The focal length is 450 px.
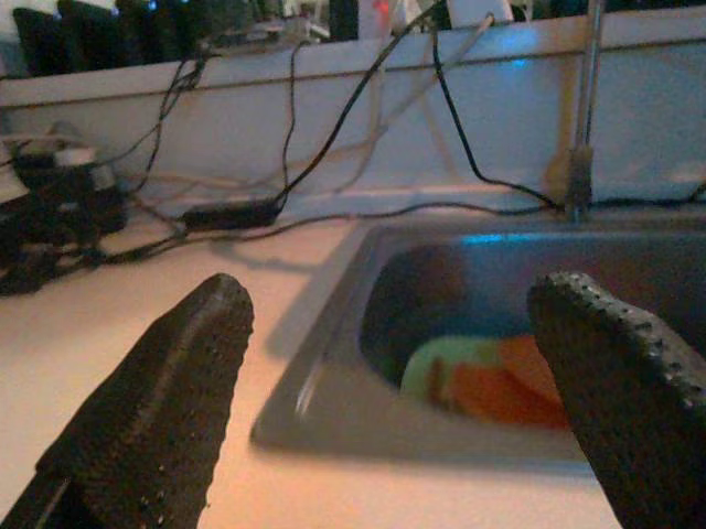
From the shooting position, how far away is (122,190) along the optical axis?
713 mm

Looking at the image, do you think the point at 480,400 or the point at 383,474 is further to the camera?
the point at 480,400

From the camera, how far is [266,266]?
0.503 meters

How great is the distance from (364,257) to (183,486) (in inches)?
17.36

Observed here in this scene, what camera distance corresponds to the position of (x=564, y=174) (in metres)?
0.585

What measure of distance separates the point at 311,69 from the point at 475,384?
1.435 ft

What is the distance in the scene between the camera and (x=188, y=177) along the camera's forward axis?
68.2cm

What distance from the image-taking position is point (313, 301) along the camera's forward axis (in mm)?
407

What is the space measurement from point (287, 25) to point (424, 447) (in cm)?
55.2

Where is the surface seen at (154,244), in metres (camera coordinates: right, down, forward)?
(-0.258, -0.026, 0.571)

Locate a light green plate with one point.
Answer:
(451, 358)

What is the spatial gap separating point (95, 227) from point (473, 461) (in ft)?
2.064

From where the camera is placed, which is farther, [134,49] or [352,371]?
[134,49]

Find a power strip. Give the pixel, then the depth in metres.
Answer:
(226, 213), 0.634 metres

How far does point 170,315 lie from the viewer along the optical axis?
0.080 metres

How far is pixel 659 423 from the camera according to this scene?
62mm

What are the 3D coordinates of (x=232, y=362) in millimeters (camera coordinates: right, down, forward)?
(-25, 20, 90)

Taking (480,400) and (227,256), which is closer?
(480,400)

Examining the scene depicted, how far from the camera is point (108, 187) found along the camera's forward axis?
0.673 m
